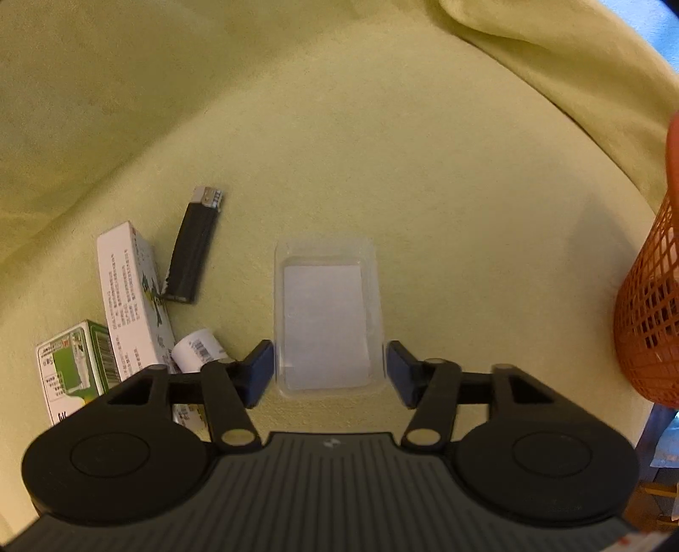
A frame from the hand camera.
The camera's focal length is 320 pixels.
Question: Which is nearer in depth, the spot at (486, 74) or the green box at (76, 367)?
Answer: green box at (76, 367)

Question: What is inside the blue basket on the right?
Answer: The basket is orange, not blue.

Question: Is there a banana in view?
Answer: No, there's no banana.

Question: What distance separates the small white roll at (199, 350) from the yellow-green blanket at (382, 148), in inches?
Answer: 7.5

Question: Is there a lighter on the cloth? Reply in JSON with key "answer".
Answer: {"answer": "yes"}

